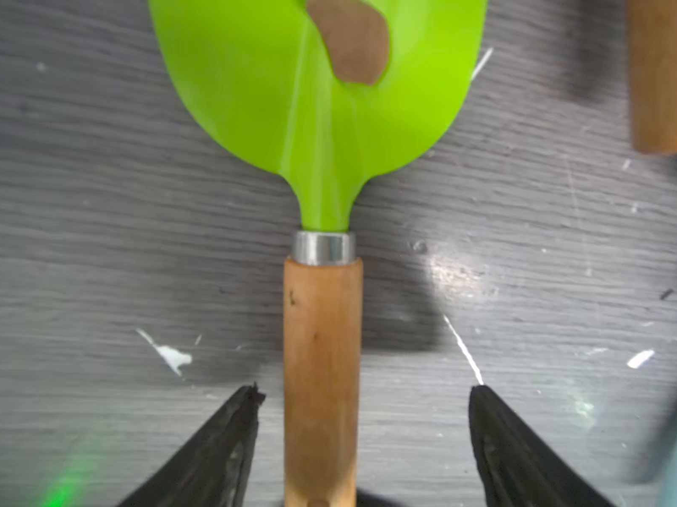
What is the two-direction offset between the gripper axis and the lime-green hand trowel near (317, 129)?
9 mm left; 81 mm up
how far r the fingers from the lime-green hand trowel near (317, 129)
about 82 mm
